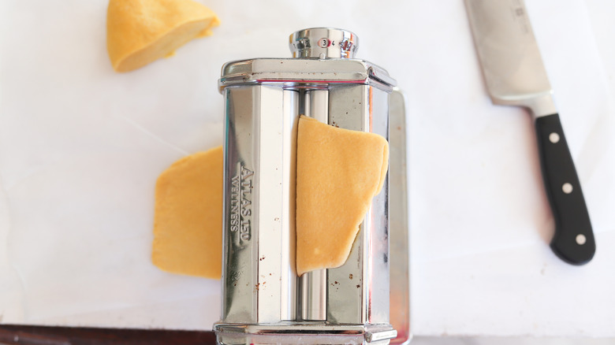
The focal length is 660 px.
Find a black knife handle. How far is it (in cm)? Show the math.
Location: (564, 194)
Endpoints: (546, 116), (579, 263)
Size in the image = sqrt((579 - 546)^2 + (263 - 116)^2) = 151 px
Physical size ≈ 12.1 cm
Distance = focal length * physical size / size in the image = 660 * 12.1 / 151 = 52.9 cm
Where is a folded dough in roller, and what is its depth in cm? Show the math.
Location: (334, 190)
Endpoints: (317, 268), (347, 130)
Size in the image = sqrt((347 - 317)^2 + (268 - 130)^2) = 141 px
Physical size ≈ 9.0 cm
Distance = focal length * physical size / size in the image = 660 * 9.0 / 141 = 42.1 cm
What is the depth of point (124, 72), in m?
0.56
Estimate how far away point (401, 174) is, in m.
0.52
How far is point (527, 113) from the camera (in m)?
0.55
